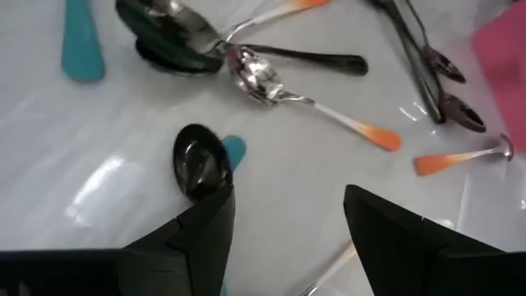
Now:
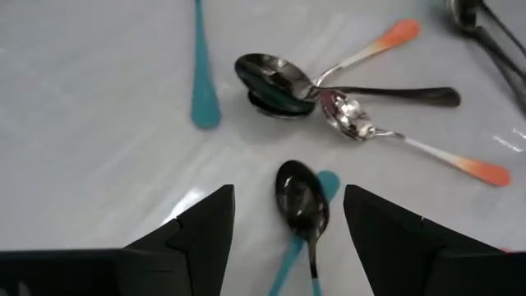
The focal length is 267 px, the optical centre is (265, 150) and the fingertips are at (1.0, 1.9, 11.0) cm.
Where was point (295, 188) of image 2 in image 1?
[197, 155]
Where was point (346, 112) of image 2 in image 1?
[254, 71]
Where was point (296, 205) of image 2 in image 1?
[197, 174]
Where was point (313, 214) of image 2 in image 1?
[217, 183]
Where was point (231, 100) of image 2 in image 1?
[119, 50]
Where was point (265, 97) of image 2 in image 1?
[159, 49]
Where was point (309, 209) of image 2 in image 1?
[212, 178]
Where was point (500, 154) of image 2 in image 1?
[399, 122]
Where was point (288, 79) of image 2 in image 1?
[188, 28]
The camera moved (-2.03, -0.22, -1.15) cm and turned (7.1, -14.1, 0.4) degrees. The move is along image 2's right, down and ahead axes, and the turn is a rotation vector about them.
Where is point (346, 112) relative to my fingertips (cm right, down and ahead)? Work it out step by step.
Match in image 1: (254, 71)
Lens distortion: small
Corrected for the turn = (254, 71) rotated by (-7.1, 14.1, -0.4) degrees = (320, 105)
Disparity in x = 320 - 346 = -26 px
Pixels from centre = 320 - 265 = 55 px
Depth = (focal length * move right - pixels from centre * move ahead) / disparity = (267 * (-2.03) - 55 * (-1.15)) / (-26) = (-542.01 - (-63.25)) / (-26) = -478.76 / (-26) = 18.4 cm
Right of the camera = (x - centre x) * depth / focal length = (346 - 265) * 18.4 / 267 = 5.6 cm
Down from the camera = (y - centre y) * depth / focal length = (112 - 150) * 18.4 / 267 = -2.6 cm
Offset = (right, down, depth) - fingertips = (5.6, -2.6, 18.4) - (1.0, 1.9, 11.0) = (4.6, -4.5, 7.4) cm
Is that point where the fingertips would close? no
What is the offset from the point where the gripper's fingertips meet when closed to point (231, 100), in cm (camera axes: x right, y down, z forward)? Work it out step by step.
Match in image 1: (119, 50)
Lens distortion: small
Corrected for the turn = (119, 50) rotated by (-7.1, 14.1, -0.4) degrees = (199, 94)
Disparity in x = 199 - 231 = -32 px
Pixels from centre = 199 - 265 = -66 px
Depth = (focal length * move right - pixels from centre * move ahead) / disparity = (267 * (-2.03) - (-66) * (-1.15)) / (-32) = (-542.01 - 75.9) / (-32) = -617.91 / (-32) = 19.3 cm
Right of the camera = (x - centre x) * depth / focal length = (231 - 265) * 19.3 / 267 = -2.5 cm
Down from the camera = (y - centre y) * depth / focal length = (100 - 150) * 19.3 / 267 = -3.6 cm
Offset = (right, down, depth) - fingertips = (-2.5, -3.6, 19.3) - (1.0, 1.9, 11.0) = (-3.5, -5.5, 8.3) cm
Is that point where the fingertips would close? no
